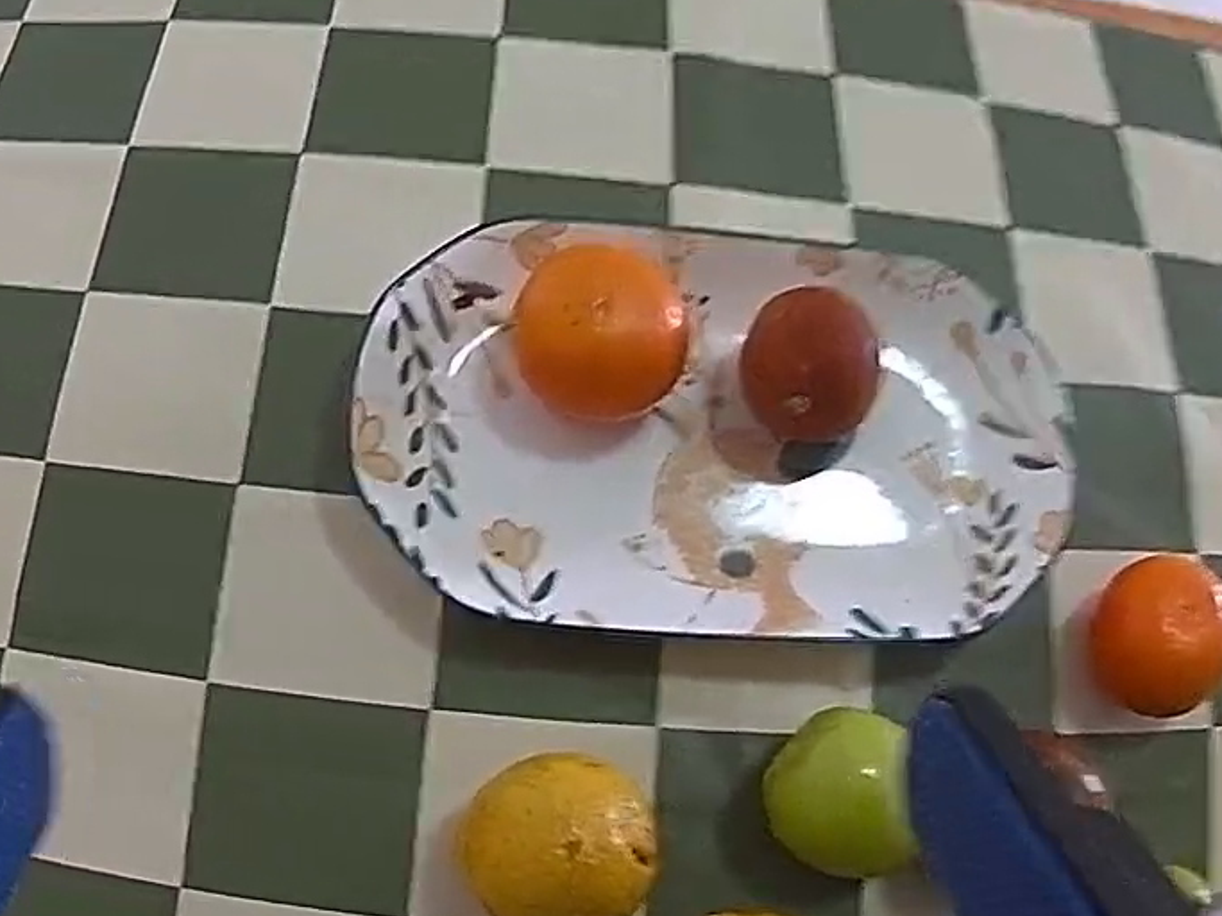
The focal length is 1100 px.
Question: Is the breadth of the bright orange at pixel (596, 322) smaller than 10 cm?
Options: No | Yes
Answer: Yes

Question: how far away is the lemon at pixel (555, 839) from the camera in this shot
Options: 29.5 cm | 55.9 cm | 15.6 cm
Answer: 29.5 cm

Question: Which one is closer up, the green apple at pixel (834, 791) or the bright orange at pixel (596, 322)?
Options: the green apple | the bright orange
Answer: the green apple

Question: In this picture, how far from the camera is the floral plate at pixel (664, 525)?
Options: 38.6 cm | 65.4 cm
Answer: 38.6 cm

